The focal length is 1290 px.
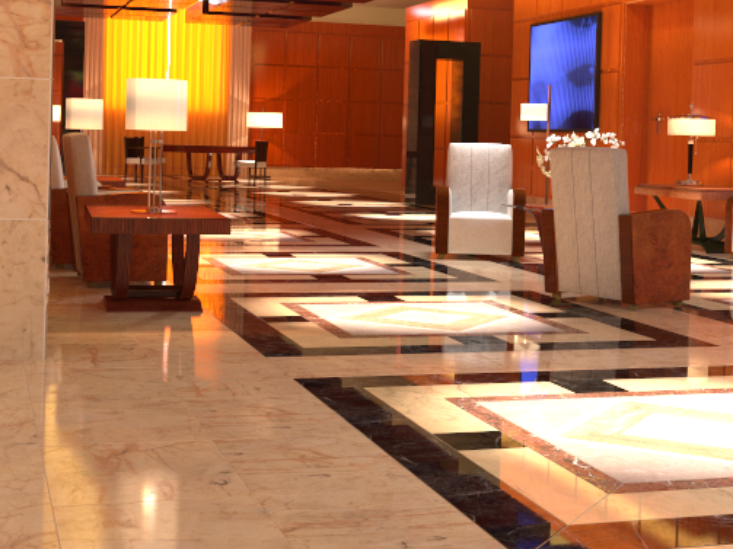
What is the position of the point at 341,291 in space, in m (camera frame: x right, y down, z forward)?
(-0.16, 0.11, 8.24)

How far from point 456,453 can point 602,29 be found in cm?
1200

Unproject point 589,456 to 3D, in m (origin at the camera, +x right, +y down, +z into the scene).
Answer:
(0.70, 0.57, 4.11)

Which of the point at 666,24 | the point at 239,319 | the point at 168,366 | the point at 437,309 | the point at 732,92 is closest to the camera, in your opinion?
the point at 168,366

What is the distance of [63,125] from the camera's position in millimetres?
17818

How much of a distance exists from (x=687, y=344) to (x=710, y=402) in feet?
4.85

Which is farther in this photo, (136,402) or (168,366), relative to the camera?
(168,366)

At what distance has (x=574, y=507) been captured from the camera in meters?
3.55

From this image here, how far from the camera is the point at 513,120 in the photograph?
17.9m

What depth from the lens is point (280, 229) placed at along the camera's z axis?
1358 cm

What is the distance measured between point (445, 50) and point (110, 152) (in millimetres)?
12224

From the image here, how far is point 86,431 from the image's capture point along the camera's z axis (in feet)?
14.0

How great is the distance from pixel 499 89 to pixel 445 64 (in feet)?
4.07

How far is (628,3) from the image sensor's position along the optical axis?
14.8 meters

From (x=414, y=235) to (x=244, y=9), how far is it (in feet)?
37.1

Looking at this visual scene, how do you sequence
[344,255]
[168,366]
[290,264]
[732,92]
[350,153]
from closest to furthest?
[168,366], [290,264], [344,255], [732,92], [350,153]

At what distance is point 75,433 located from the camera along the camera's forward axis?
4243 millimetres

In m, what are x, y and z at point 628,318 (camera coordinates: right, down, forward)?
(1.49, 0.24, 7.37)

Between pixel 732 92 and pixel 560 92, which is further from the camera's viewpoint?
pixel 560 92

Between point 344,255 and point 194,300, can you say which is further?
point 344,255

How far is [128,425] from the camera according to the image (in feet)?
14.3

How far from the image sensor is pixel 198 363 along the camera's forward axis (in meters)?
5.57

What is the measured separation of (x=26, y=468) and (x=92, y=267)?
14.2 feet
